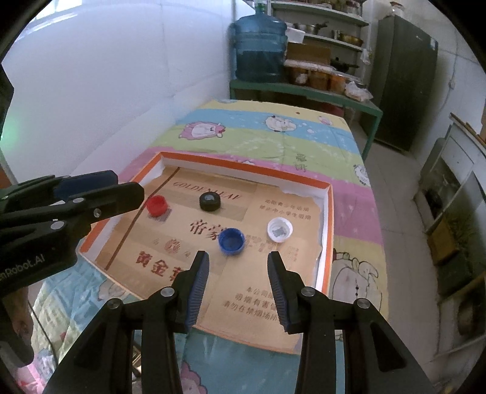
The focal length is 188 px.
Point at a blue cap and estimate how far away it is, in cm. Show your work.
Location: (232, 241)
Opposite edges: (218, 244), (245, 239)
Size in the image = sqrt((245 - 218)^2 + (244 - 239)^2) = 27 px
Actual size ≈ 3.1 cm
Distance from the camera = focal length * actual size / size in the image = 188 * 3.1 / 27 = 21.6 cm
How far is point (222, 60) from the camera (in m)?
0.657
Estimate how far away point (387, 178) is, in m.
1.127
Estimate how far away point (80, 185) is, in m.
0.106
